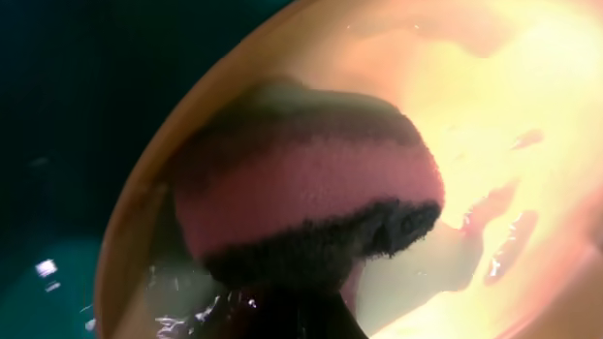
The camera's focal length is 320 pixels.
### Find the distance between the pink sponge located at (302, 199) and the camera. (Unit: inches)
roughly 2.6 in

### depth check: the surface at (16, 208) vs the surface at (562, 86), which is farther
the surface at (562, 86)

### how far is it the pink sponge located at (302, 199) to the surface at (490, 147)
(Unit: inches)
roughly 2.4 in

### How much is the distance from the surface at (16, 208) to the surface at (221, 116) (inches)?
roughly 1.8 in

